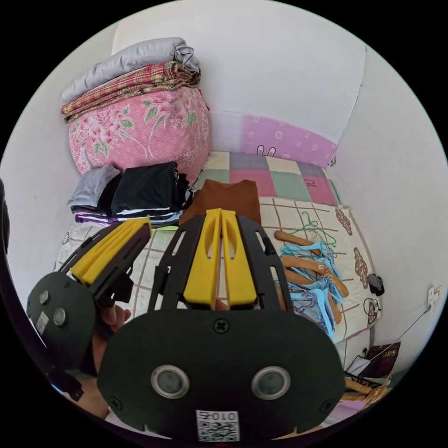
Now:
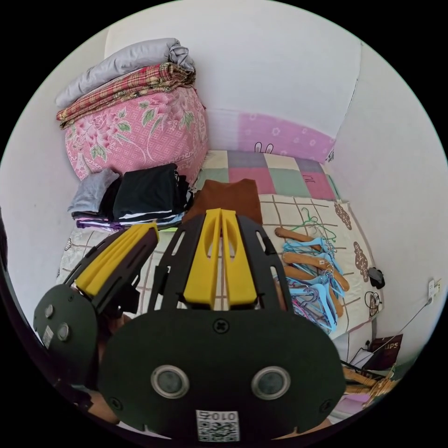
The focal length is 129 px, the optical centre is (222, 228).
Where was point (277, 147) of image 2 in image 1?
[280, 151]
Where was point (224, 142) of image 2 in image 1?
[226, 144]
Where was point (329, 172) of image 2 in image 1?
[331, 177]
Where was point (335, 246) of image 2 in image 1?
[335, 251]
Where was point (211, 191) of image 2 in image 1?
[210, 191]
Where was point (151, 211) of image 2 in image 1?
[149, 207]
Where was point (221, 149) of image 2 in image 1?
[223, 151]
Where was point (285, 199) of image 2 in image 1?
[285, 203]
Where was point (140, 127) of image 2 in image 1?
[143, 124]
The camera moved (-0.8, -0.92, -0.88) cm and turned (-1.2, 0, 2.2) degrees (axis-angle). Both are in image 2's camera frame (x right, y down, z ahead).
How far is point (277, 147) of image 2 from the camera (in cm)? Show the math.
Match in image 1: (280, 151)
Lens distortion: too large to triangulate
Depth ≈ 95.4 cm
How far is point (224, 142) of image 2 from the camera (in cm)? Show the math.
Match in image 1: (226, 144)
Lens distortion: too large to triangulate
Depth ≈ 95.0 cm
